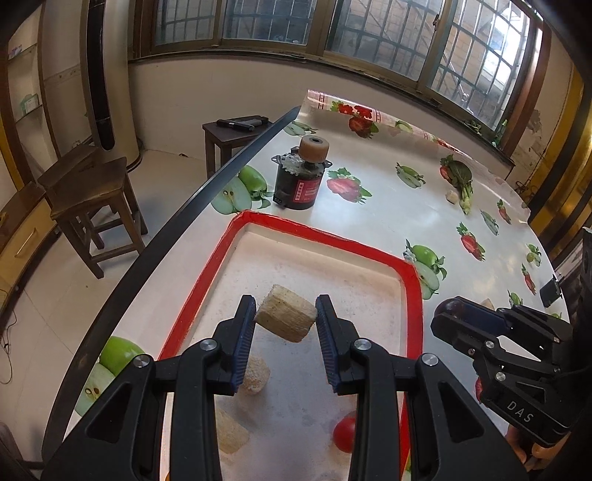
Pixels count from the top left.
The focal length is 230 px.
What's the z-distance of the tan wheel near x=314, y=150 from the camera? Give it in centimetres. No need to be exact. Write numbers in words. Answer: twenty-four centimetres
I want to know how far the red tomato near x=344, y=433 is from the camera. Give it in centimetres. No need to be exact. Write numbers in words. Answer: twelve centimetres
How far is the beige chunk near x=286, y=318 from where the picture was taken? Give it in centimetres. No need to be exact. Write numbers in words. Answer: eleven centimetres
Camera distance of pixel x=320, y=263? Give it in centimetres. No need to be exact. Write numbers in words. Answer: twenty-four centimetres
farther from camera: pixel x=217, y=178 or pixel x=215, y=266? Answer: pixel x=217, y=178
Does the camera see pixel x=317, y=204 from a shorter distance than pixel x=233, y=286? (Y/N) Answer: N
Which is nearer to us in this shot, pixel x=456, y=282 or pixel x=353, y=91? Answer: pixel x=456, y=282
